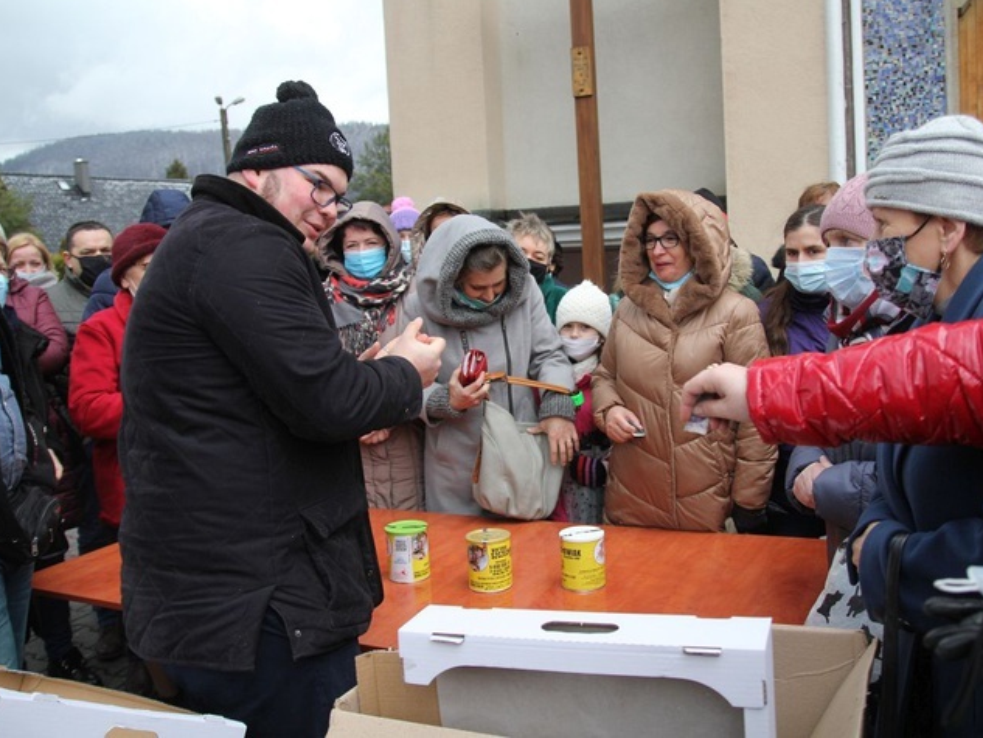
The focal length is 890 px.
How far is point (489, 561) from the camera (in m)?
2.248
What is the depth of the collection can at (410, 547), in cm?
237.3
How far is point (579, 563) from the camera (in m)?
2.227
